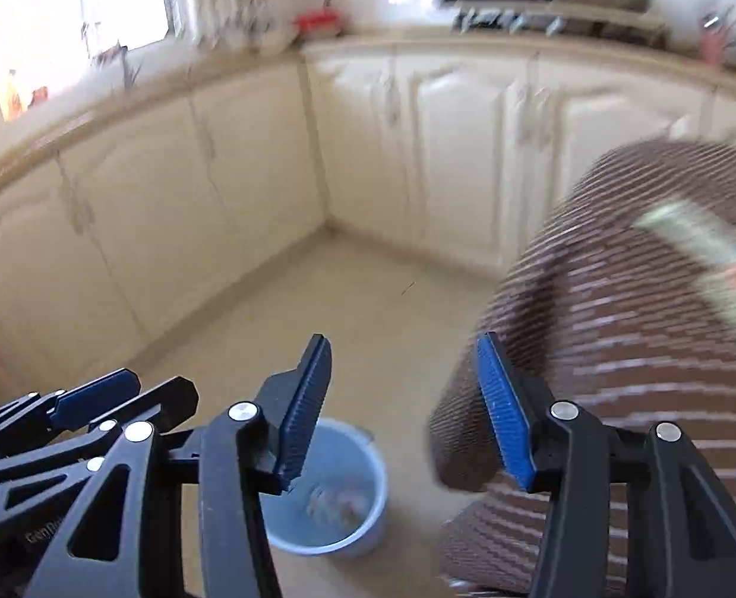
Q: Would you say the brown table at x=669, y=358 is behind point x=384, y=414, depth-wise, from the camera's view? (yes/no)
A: no
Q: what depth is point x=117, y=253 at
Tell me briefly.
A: Maybe 0.881m.
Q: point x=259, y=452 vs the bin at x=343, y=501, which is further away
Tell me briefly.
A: Probably the bin at x=343, y=501.
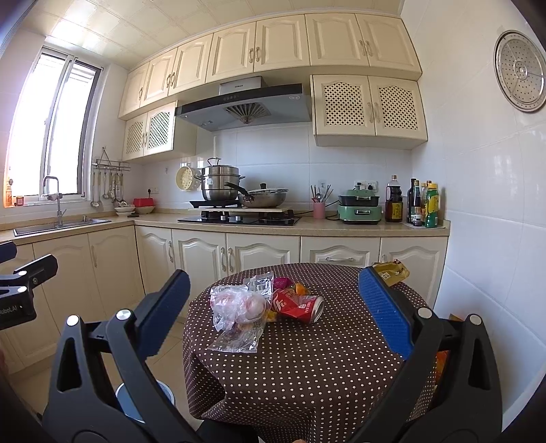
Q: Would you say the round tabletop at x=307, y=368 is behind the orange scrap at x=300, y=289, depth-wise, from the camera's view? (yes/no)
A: no
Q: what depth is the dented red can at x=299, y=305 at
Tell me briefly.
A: Maybe 0.384m.
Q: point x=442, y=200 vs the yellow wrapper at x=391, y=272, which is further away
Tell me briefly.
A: Probably point x=442, y=200.
